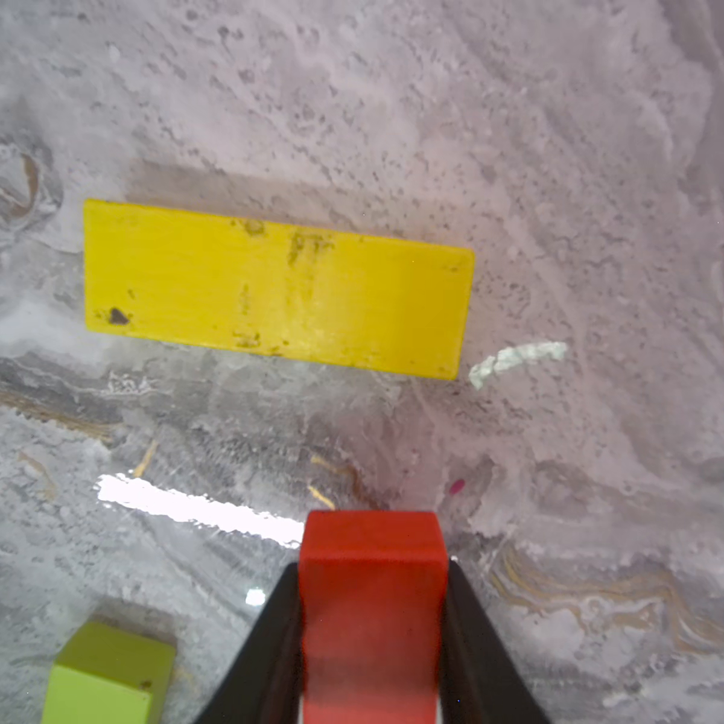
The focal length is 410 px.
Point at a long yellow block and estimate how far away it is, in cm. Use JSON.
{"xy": [336, 297], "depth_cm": 9.3}
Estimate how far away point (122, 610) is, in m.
0.127
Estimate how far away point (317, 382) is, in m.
0.111
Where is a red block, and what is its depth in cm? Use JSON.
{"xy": [373, 556], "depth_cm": 8.1}
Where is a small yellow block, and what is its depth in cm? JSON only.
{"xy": [111, 672], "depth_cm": 11.6}
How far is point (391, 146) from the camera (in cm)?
10.0
